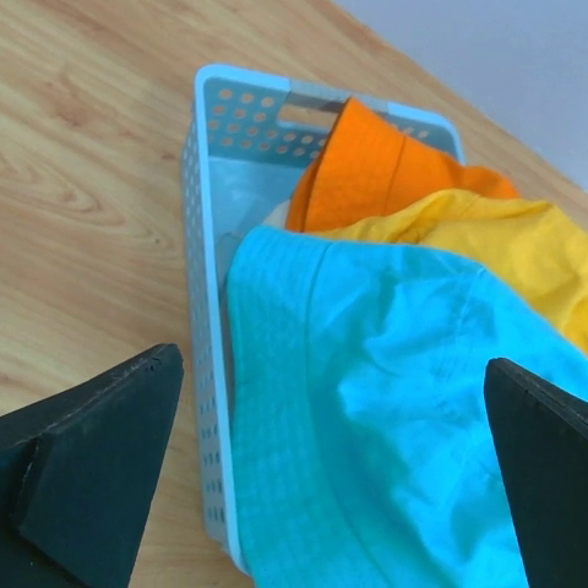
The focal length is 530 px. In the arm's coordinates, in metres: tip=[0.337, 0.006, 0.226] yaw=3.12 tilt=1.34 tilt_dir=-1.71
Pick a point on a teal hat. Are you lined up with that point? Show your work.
Teal hat: at (373, 325)
Spot straight below the gripper: (175, 460)
Offset right in the image ≈ 0.055 m
Offset up in the image ≈ 0.049 m
Image right, in the arm's axes = (cos(yaw), sin(yaw)) = (cos(3.12), sin(3.12)) = (-1.000, 0.022)
Image up, in the arm's axes = (-sin(yaw), cos(yaw)) = (-0.022, -1.000)
Move = offset right * image right + offset up * image up = 0.055 * (-1.000, 0.022) + 0.049 * (-0.022, -1.000) = (-0.056, -0.048) m
Target = tip + move = (0.337, 0.006) + (-0.056, -0.048) = (0.281, -0.042) m
Distance to move = sqrt((-0.056)^2 + (-0.048)^2) = 0.074 m
Lined up (within 0.02 m)? 0.074 >= 0.02, so no
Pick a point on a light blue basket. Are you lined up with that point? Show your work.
Light blue basket: at (250, 152)
Spot straight below the gripper: (175, 460)
Offset right in the image ≈ 0.017 m
Offset up in the image ≈ 0.225 m
Image right, in the arm's axes = (cos(yaw), sin(yaw)) = (cos(3.12), sin(3.12)) = (-1.000, 0.022)
Image up, in the arm's axes = (-sin(yaw), cos(yaw)) = (-0.022, -1.000)
Move = offset right * image right + offset up * image up = 0.017 * (-1.000, 0.022) + 0.225 * (-0.022, -1.000) = (-0.022, -0.225) m
Target = tip + move = (0.337, 0.006) + (-0.022, -0.225) = (0.315, -0.219) m
Distance to move = sqrt((-0.022)^2 + (-0.225)^2) = 0.226 m
Lined up (within 0.02 m)? 0.226 >= 0.02, so no
